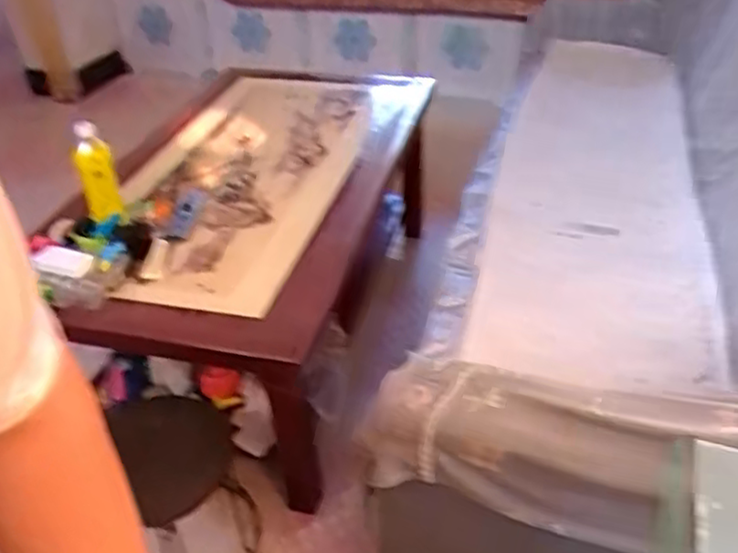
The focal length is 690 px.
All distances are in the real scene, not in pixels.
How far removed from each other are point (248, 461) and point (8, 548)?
1.146 metres

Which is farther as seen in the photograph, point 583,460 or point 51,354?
point 583,460

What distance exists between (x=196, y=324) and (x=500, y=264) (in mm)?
803

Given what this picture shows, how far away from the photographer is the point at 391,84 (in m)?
2.081

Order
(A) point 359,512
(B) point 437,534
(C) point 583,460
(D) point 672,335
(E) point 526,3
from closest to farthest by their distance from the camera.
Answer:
(C) point 583,460, (B) point 437,534, (D) point 672,335, (A) point 359,512, (E) point 526,3

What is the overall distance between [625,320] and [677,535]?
1.969ft

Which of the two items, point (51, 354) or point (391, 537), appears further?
point (391, 537)

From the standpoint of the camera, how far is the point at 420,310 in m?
2.152

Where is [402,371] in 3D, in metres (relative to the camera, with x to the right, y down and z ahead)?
(0.052, 0.149, 1.080)

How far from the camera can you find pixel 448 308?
1.400m

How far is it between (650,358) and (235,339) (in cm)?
74.7

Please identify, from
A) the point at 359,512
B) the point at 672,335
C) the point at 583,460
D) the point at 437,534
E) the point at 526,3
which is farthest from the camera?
the point at 526,3

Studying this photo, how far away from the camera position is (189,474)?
127.0cm

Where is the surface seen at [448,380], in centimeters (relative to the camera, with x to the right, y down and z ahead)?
(11.5, 15.0, 100.0)

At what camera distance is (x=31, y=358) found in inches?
13.97

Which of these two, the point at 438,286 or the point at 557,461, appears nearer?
the point at 557,461

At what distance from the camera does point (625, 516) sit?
2.917ft

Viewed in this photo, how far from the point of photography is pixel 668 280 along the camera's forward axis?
140.9 cm

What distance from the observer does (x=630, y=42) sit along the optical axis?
8.604 feet

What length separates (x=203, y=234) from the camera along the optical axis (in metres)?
1.387

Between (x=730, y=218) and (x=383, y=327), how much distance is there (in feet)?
3.524

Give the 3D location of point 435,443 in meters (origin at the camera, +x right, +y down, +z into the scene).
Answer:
(0.091, 0.231, 0.953)

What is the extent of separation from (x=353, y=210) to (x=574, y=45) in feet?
5.382
